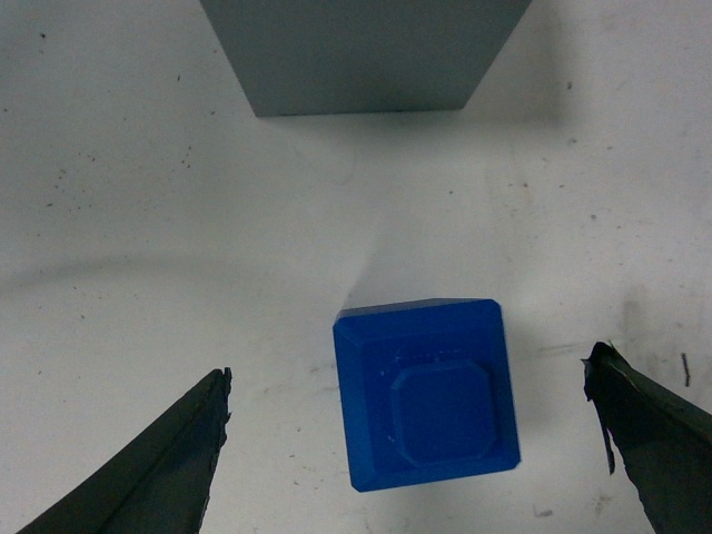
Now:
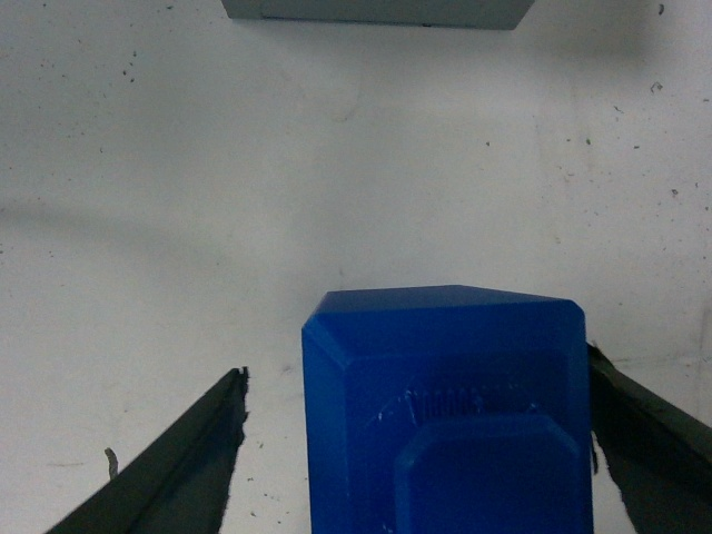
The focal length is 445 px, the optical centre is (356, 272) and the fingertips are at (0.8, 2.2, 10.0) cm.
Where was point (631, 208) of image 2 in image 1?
[562, 231]
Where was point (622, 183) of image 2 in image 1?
[553, 213]
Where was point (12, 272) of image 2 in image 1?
[109, 311]
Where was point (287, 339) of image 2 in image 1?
[313, 347]
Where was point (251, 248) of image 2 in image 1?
[283, 281]
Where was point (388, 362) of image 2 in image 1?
[386, 343]
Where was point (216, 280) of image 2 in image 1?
[257, 307]
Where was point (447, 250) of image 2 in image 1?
[427, 273]
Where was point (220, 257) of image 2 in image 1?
[260, 290]
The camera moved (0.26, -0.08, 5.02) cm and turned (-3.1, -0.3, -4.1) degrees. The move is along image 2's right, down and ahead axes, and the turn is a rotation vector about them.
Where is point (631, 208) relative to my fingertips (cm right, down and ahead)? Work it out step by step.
In image 1: (562, 231)
Lens distortion: small
With the camera's turn undone = (562, 231) rotated by (3.1, 0.3, 4.1) degrees = (569, 222)
Disparity in x = 569 - 631 = -62 px
Pixels from centre = 569 - 356 = 213 px
Depth = (focal length * move right - pixels from centre * move ahead) / disparity = (445 * 0.26 - 213 * 5.02) / (-62) = (115.7 - 1069.26) / (-62) = -953.56 / (-62) = 15.4 cm
Right of the camera = (x - centre x) * depth / focal length = (631 - 356) * 15.4 / 445 = 9.5 cm
Down from the camera = (y - centre y) * depth / focal length = (208 - 272) * 15.4 / 445 = -2.2 cm
Offset = (right, down, depth) - fingertips = (9.5, -2.2, 15.4) - (0.8, 2.2, 10.0) = (8.7, -4.4, 5.4) cm
Between the fingers? no
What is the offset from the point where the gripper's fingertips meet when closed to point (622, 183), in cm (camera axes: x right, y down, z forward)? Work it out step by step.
In image 1: (553, 213)
Lens distortion: small
With the camera's turn undone = (553, 213) rotated by (3.1, 0.3, 4.1) degrees = (562, 203)
Disparity in x = 562 - 622 = -60 px
Pixels from centre = 562 - 356 = 206 px
Depth = (focal length * move right - pixels from centre * move ahead) / disparity = (445 * 0.26 - 206 * 5.02) / (-60) = (115.7 - 1034.12) / (-60) = -918.42 / (-60) = 15.3 cm
Right of the camera = (x - centre x) * depth / focal length = (622 - 356) * 15.3 / 445 = 9.1 cm
Down from the camera = (y - centre y) * depth / focal length = (183 - 272) * 15.3 / 445 = -3.1 cm
Offset = (right, down, depth) - fingertips = (9.1, -3.1, 15.3) - (0.8, 2.2, 10.0) = (8.3, -5.3, 5.3) cm
Between the fingers? no
